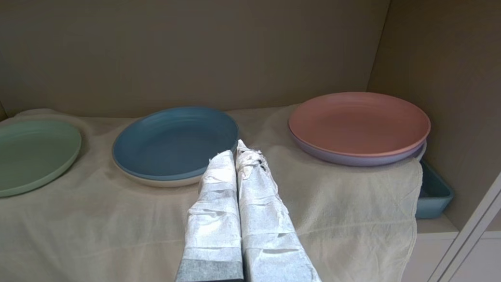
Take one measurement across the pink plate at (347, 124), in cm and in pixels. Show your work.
Real size ≈ 19.5 cm
Edge pixels: (289, 124), (430, 124)
Size in pixels = 430 - 289 = 141 px
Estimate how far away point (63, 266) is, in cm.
42.2
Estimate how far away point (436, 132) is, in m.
0.463
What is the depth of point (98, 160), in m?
0.472
